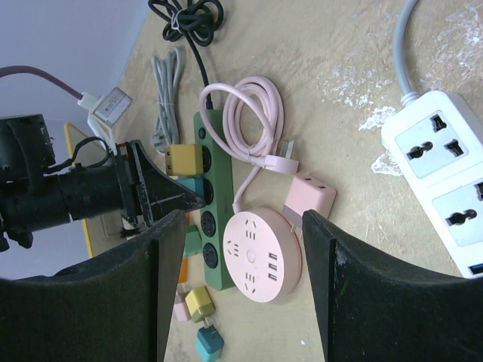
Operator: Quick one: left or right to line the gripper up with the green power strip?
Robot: left
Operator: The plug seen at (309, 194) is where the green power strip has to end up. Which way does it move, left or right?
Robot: right
